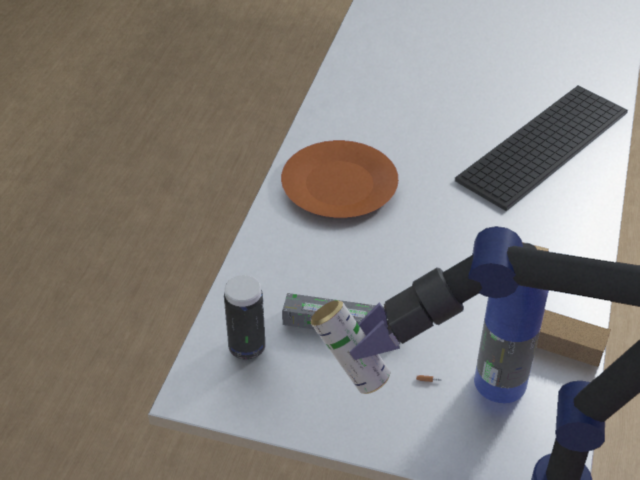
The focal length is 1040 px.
> How far does the camera sit from the bottle at (509, 343)? Round it.
I'd say 1.6 m.
> Which is nearer to the camera, would you say: the jar at (244, 317) or the plate at (339, 178)?
That's the jar.
> delta depth point (536, 122) vs the box at (573, 338)? Round it.
Close to 0.5 m.
> Find the distance between point (489, 71) and the camera. Round it.
About 2.4 m from the camera.
> Tell which is farther away: point (579, 455) or point (522, 156).
Point (522, 156) is further.
